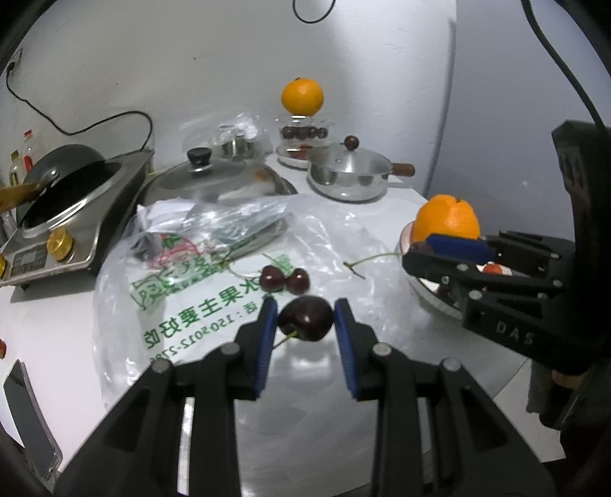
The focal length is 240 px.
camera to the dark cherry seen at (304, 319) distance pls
about 0.112 m
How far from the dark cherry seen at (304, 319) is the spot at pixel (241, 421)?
about 0.117 m
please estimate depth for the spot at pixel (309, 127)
about 0.482 m
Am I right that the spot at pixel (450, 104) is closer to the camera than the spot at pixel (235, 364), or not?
no
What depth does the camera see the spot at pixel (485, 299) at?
about 0.079 m
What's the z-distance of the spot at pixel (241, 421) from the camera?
about 0.143 m
